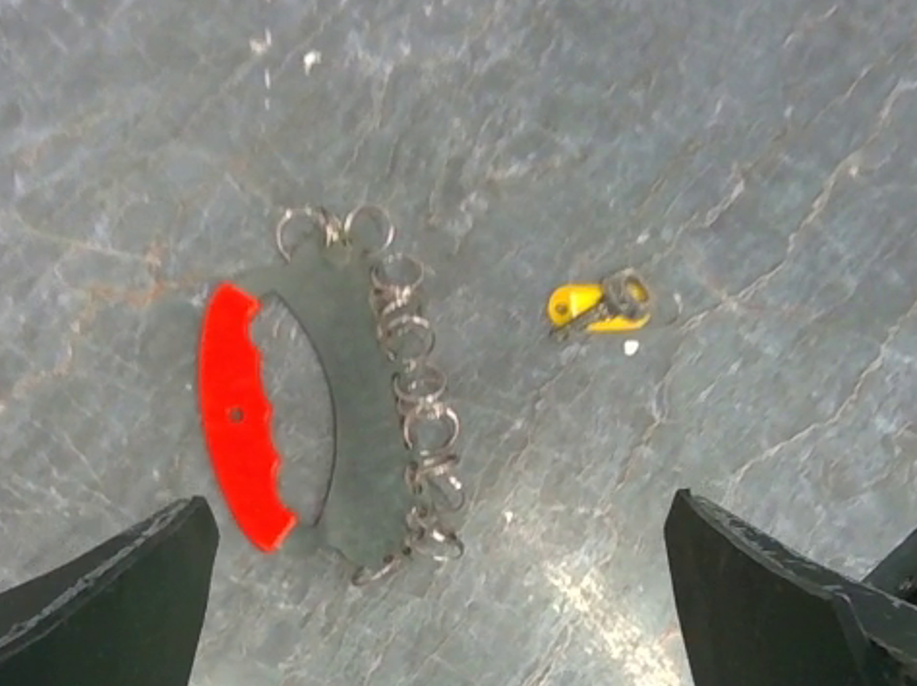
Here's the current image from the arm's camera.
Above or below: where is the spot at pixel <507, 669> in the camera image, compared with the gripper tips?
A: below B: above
A
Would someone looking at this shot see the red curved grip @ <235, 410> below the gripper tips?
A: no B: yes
A
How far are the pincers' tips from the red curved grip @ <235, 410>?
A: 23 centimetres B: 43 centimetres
A
